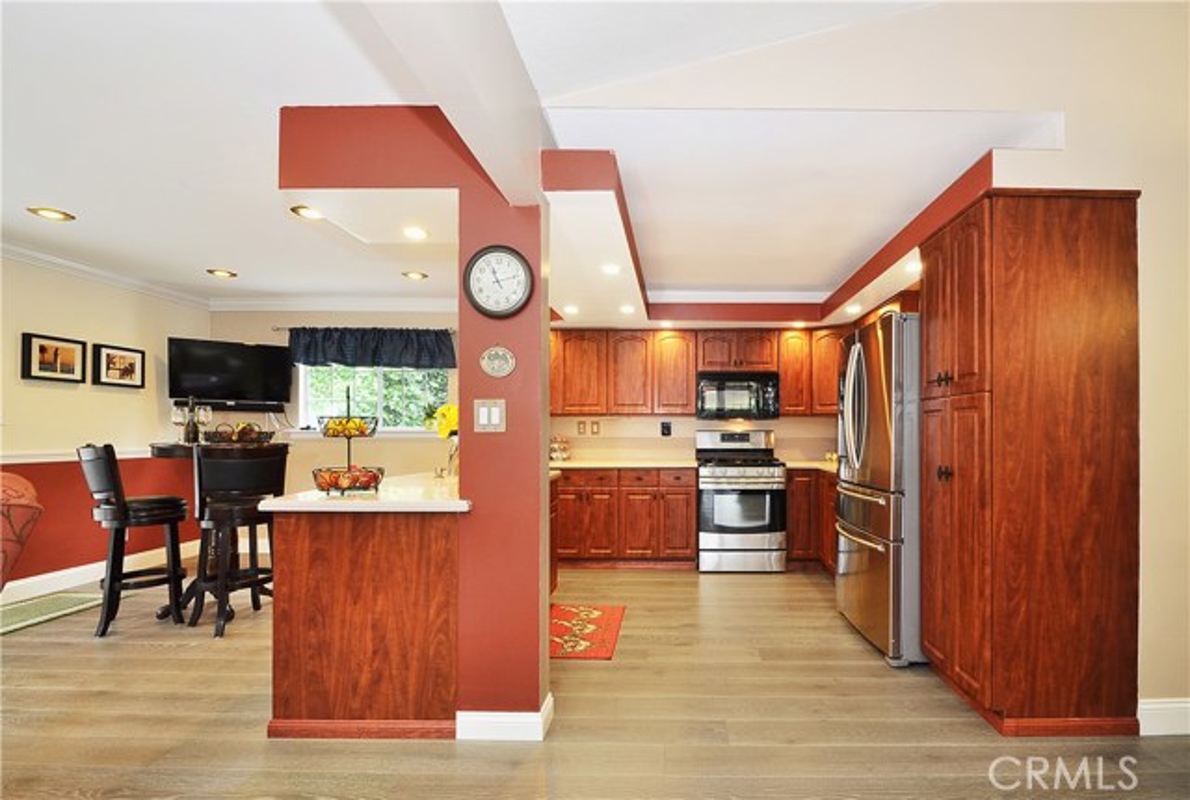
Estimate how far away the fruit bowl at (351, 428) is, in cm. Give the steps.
Opposite edges: (319, 426), (377, 426)
True span ≈ 28.4 cm
Span in pixels = 377 - 319 = 58 px
Focal length ≈ 680 px
Depth = focal length * true span / span in pixels = 680 * 28.4 / 58 = 333.0 cm
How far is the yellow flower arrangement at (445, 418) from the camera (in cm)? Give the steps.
Opposite edges: (446, 403), (447, 439)
True span ≈ 19.3 cm
Span in pixels = sqrt((447 - 446)^2 + (439 - 403)^2) = 36 px
Depth = focal length * true span / span in pixels = 680 * 19.3 / 36 = 364.6 cm
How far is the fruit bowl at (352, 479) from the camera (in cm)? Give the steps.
Opposite edges: (313, 480), (384, 476)
True span ≈ 30.3 cm
Span in pixels = sqrt((384 - 313)^2 + (480 - 476)^2) = 71 px
Depth = focal length * true span / span in pixels = 680 * 30.3 / 71 = 290.2 cm
